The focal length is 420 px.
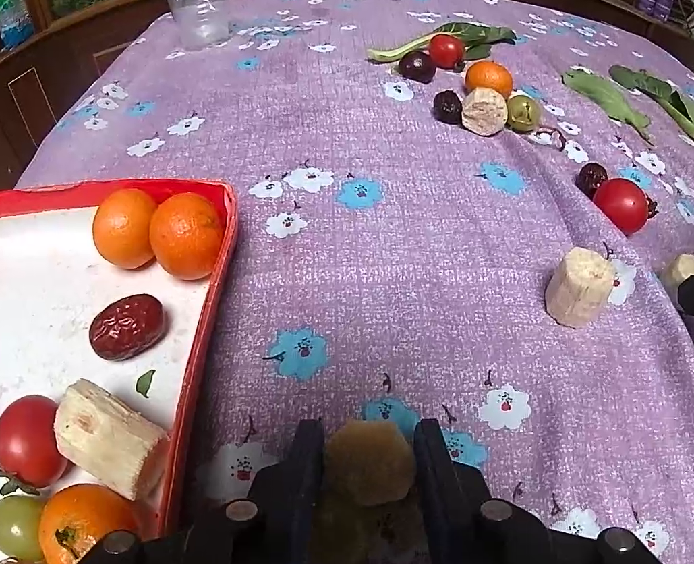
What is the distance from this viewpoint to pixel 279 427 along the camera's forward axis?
13.7 centimetres

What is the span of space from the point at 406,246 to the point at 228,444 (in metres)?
0.115

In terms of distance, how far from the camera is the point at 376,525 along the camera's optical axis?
0.115 metres

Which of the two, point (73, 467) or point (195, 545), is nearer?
point (195, 545)

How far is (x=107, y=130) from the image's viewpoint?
27.4 cm

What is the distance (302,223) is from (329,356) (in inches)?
2.88

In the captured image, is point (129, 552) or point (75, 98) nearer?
point (129, 552)

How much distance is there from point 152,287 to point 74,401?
73 mm

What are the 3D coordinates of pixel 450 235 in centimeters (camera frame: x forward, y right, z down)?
(19.4, 4.9, -2.3)

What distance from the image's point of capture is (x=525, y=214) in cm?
20.6

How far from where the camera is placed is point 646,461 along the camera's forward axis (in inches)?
4.72

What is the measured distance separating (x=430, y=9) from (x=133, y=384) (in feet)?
1.824

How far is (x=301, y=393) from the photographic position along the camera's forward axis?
14.6cm

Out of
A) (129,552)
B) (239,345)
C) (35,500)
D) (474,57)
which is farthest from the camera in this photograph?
(474,57)

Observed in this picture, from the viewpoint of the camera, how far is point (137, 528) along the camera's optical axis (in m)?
0.094

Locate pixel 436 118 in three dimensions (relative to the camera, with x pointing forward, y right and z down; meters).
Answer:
(0.262, 0.058, -0.112)

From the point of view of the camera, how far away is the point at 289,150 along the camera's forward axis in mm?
239

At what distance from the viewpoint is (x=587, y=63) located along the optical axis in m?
0.385

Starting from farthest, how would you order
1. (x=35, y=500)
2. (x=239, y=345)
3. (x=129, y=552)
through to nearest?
(x=239, y=345) > (x=35, y=500) > (x=129, y=552)

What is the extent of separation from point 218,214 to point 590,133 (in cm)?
27.2

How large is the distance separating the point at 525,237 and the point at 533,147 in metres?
0.075

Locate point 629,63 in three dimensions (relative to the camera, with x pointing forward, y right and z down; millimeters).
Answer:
(424, 386, -322)

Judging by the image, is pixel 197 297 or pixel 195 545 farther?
pixel 197 297
